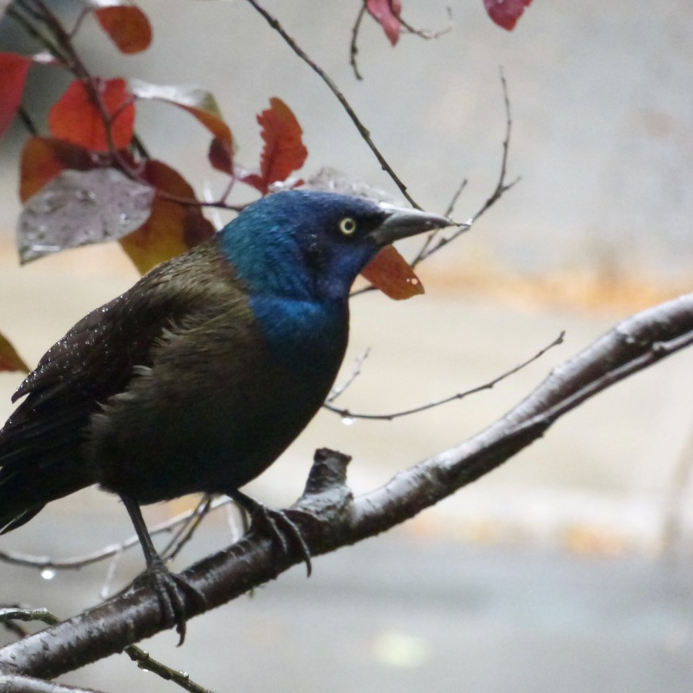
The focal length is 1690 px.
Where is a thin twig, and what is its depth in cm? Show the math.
Position in the image: (449, 398)
Opposite edges: (327, 410), (564, 339)
Span in pixels = √((564 − 327)² + (410 − 339)²) = 247 px
Actual span ≈ 11.5 cm
Depth = focal length × actual span ÷ span in pixels = 1690 × 11.5 ÷ 247 = 78.7 cm
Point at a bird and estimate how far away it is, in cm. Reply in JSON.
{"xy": [188, 377], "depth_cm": 71.1}
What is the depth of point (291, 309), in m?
0.71
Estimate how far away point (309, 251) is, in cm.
71.8
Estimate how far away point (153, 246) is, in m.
0.81
